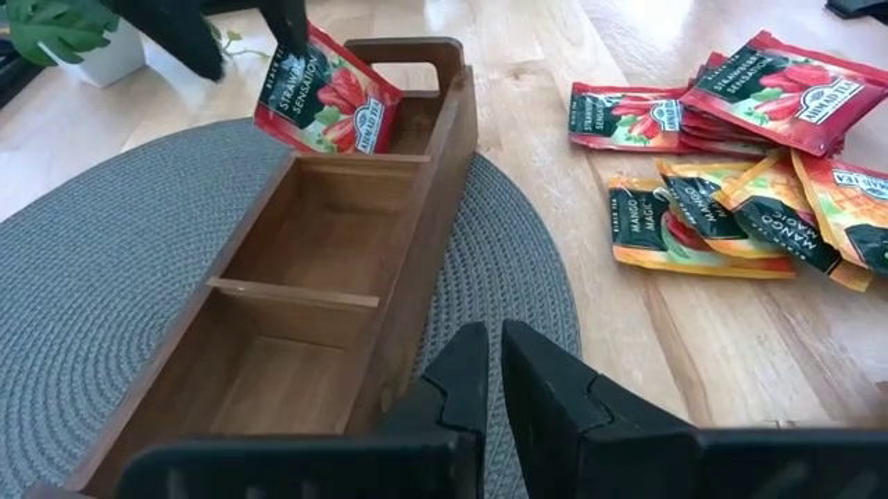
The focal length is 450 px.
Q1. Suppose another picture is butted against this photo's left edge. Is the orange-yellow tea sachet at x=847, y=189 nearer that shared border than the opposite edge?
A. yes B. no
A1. B. no

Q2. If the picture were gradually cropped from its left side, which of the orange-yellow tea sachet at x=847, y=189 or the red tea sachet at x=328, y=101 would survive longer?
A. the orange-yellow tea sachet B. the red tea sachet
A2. A. the orange-yellow tea sachet

